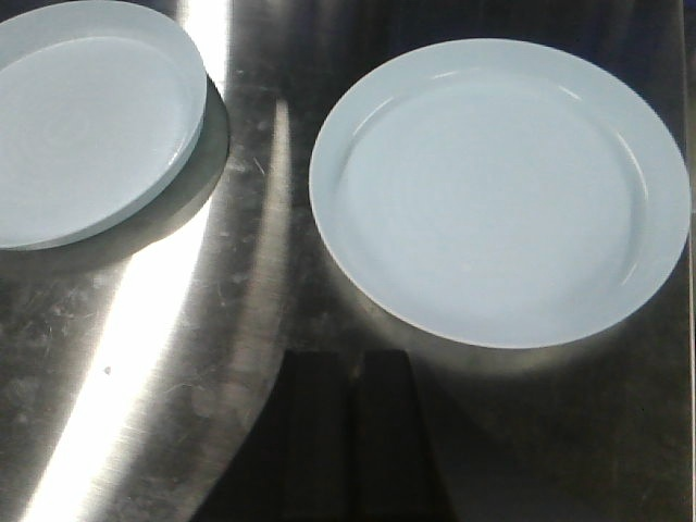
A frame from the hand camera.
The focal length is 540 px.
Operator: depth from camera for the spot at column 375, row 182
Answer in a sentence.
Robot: The spot at column 375, row 182 is at a depth of 0.297 meters.
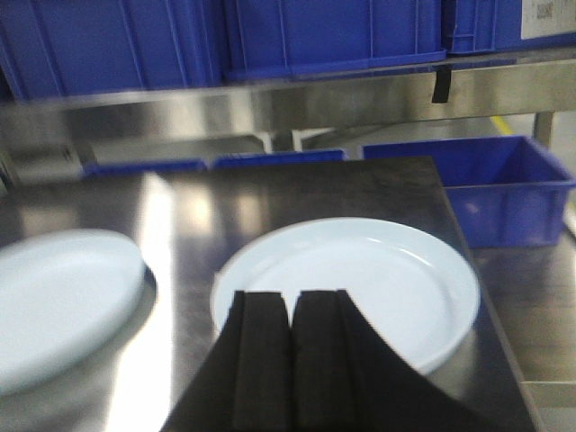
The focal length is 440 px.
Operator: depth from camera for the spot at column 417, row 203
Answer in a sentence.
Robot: The spot at column 417, row 203 is at a depth of 0.453 meters.
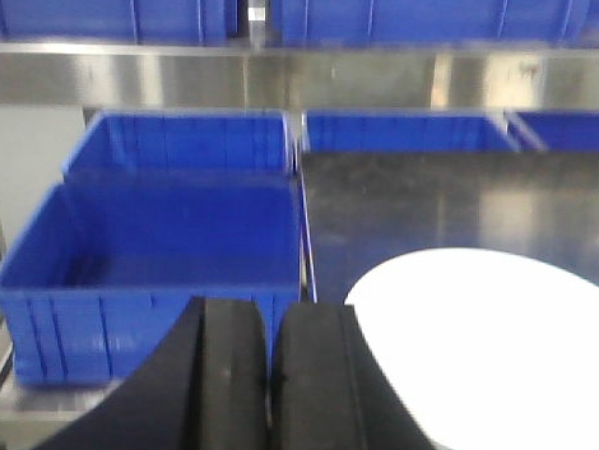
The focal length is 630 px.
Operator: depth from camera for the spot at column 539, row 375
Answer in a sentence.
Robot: The spot at column 539, row 375 is at a depth of 0.386 meters.
